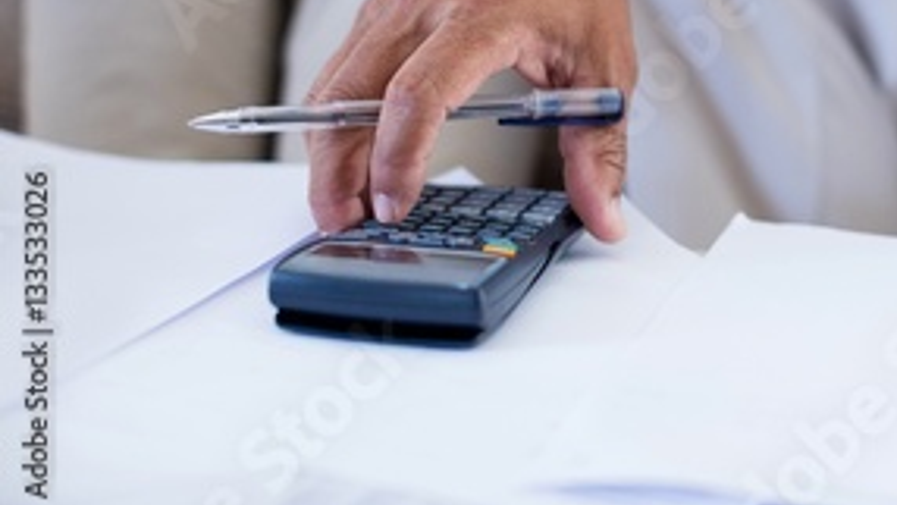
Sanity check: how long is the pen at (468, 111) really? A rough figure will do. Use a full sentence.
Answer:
The estimate for the length of the pen at (468, 111) is 16 cm.
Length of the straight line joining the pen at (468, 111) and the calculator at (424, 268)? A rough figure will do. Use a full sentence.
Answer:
In the real scene, the pen at (468, 111) and the calculator at (424, 268) are separated by 9 cm, point to point.
